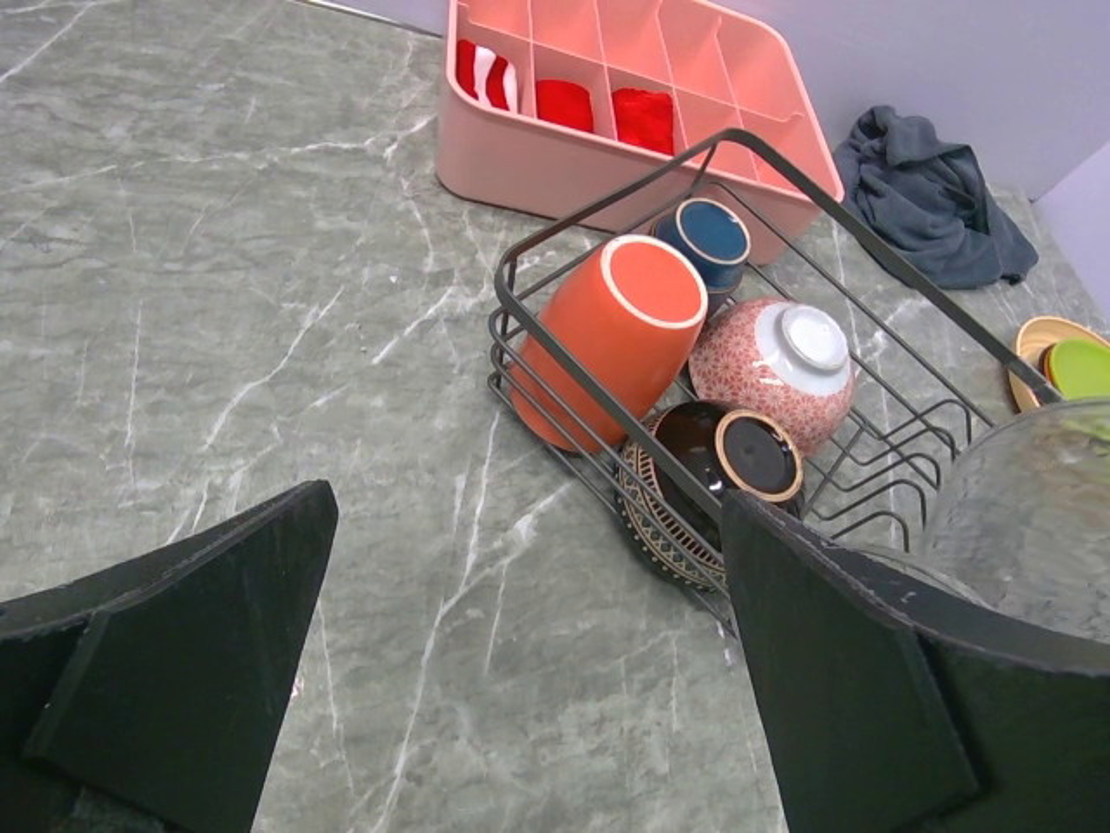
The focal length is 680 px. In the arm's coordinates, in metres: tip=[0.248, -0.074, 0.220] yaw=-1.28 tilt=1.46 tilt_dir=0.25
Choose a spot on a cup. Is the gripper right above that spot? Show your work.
Cup: pixel (703, 226)
Going straight down, the gripper lands at: (383, 687)
Offset right in the picture ~ 0.133 m
Offset up in the picture ~ 0.245 m
Picture right, in the arm's axes = (cos(yaw), sin(yaw)) = (cos(-1.28), sin(-1.28)) = (0.287, -0.958)
Picture up, in the arm's axes = (-sin(yaw), cos(yaw)) = (0.958, 0.287)
Move = offset right * picture right + offset up * picture up = 0.133 * (0.287, -0.958) + 0.245 * (0.958, 0.287) = (0.273, -0.057) m
Target = tip + move = (0.248, -0.074) + (0.273, -0.057) = (0.521, -0.131) m
Distance to move = sqrt(0.273**2 + (-0.057)**2) = 0.279 m
Lined up (within 0.02 m)? 0.279 >= 0.02, so no
